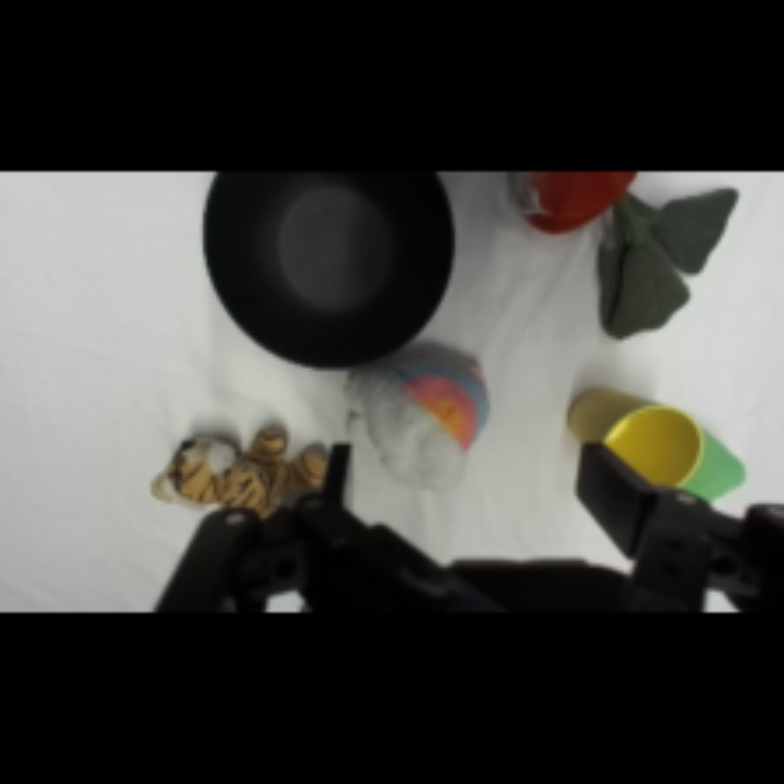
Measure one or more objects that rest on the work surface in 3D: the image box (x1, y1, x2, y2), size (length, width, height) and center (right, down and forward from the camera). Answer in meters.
- dark green fabric leaf: [654, 189, 738, 276]; [0.064, 0.063, 0.034]; [0.235, -0.132, 0.339] m
- dark green fabric leaf: [606, 242, 690, 340]; [0.073, 0.063, 0.041]; [0.209, -0.083, 0.350] m
- dark green fabric leaf: [598, 220, 626, 332]; [0.083, 0.013, 0.033]; [0.182, -0.094, 0.351] m

